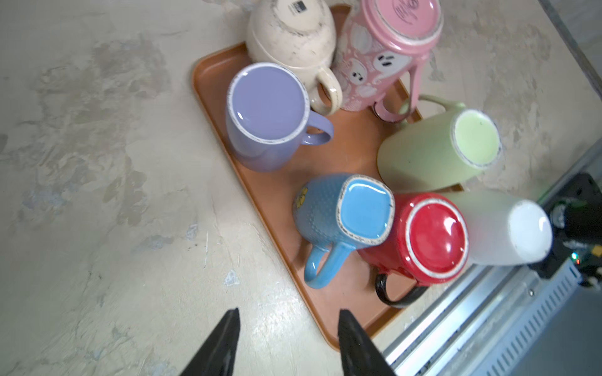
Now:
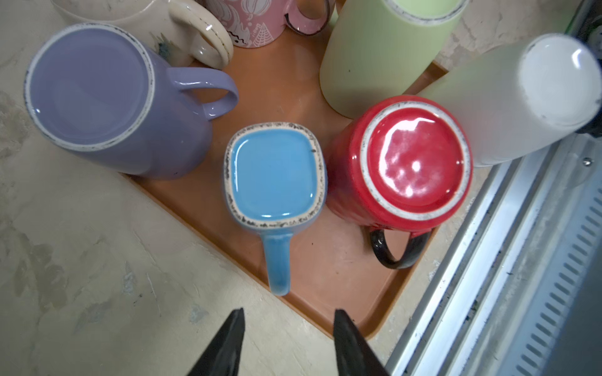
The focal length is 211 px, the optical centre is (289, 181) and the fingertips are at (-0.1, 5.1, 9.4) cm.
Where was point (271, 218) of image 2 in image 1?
[356, 233]
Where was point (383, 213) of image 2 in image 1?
[408, 260]
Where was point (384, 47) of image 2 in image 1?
[438, 162]
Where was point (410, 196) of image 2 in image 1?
[427, 258]
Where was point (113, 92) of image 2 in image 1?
[280, 113]
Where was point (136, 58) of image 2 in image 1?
[301, 100]
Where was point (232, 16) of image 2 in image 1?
[345, 88]
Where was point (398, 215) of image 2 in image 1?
[418, 266]
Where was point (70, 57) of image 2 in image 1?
[263, 81]
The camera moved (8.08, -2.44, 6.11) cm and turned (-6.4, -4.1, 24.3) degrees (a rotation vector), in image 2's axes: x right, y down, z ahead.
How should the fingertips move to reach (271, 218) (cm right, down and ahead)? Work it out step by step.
Same point in image 1: (356, 233)
Lens distortion: small
Corrected for the turn = (356, 233) rotated by (6.4, 4.1, -24.3) degrees = (383, 175)
Shift in x = 383 - 271 = 112 px
Pixels from centre = 383 - 289 = 94 px
Depth = (focal length · move right - pixels from centre · move ahead) / shift = (211 · 8.08 - 94 · 6.11) / 112 = (1704.88 - 574.34) / 112 = 1130.54 / 112 = 10.1 cm
Right of the camera = (x - centre x) · depth / focal length = (271 - 289) · 10.1 / 211 = -0.9 cm
Down from the camera = (y - centre y) · depth / focal length = (218 - 181) · 10.1 / 211 = 1.8 cm
From the fingertips = (right, down, depth) - fingertips = (-0.9, 1.8, 10.1) - (-0.1, 5.1, 9.4) = (-0.8, -3.3, 0.7) cm
Would closing now pinch that exact spot? no
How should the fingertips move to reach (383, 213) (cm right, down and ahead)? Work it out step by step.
Same point in image 1: (408, 260)
Lens distortion: small
Corrected for the turn = (408, 260) rotated by (6.4, 4.1, -24.3) degrees = (444, 178)
Shift in x = 444 - 383 = 61 px
Pixels from centre = 444 - 289 = 155 px
Depth = (focal length · move right - pixels from centre · move ahead) / shift = (211 · 8.08 - 155 · 6.11) / 61 = (1704.88 - 947.05) / 61 = 757.83 / 61 = 12.4 cm
Right of the camera = (x - centre x) · depth / focal length = (383 - 289) · 12.4 / 211 = 5.5 cm
Down from the camera = (y - centre y) · depth / focal length = (213 - 181) · 12.4 / 211 = 1.9 cm
From the fingertips = (right, down, depth) - fingertips = (5.5, 1.9, 12.4) - (-0.1, 5.1, 9.4) = (5.6, -3.2, 3.0) cm
Would closing now pinch that exact spot? no
